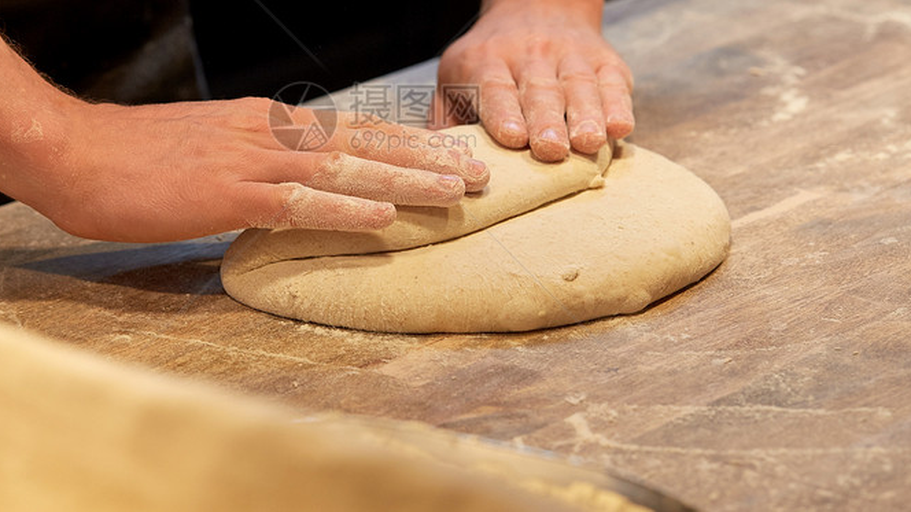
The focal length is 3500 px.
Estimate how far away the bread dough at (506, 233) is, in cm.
157.7
